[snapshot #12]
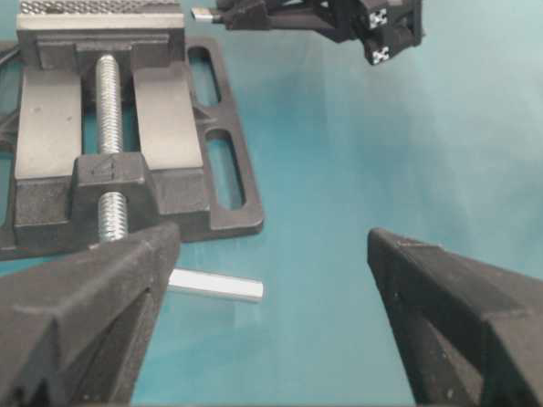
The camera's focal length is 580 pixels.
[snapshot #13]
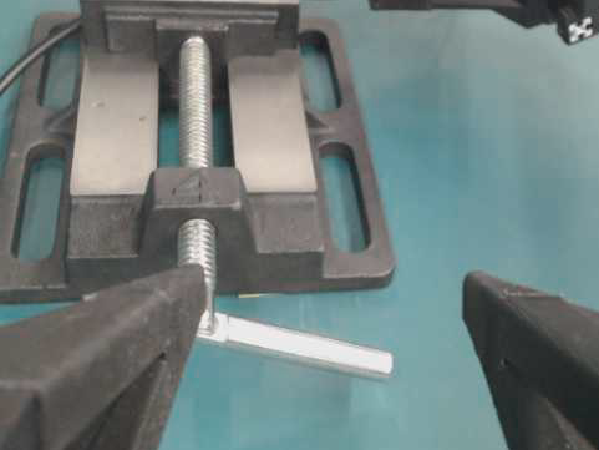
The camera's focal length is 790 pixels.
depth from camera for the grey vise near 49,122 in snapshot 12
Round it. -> Estimated at 0.34 m.
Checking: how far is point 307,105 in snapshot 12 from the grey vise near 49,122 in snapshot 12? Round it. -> roughly 0.18 m
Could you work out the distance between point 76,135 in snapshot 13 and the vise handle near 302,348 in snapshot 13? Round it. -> 0.14 m or so.
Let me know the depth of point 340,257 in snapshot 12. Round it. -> 0.34 m.
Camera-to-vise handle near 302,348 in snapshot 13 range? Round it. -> About 0.28 m.
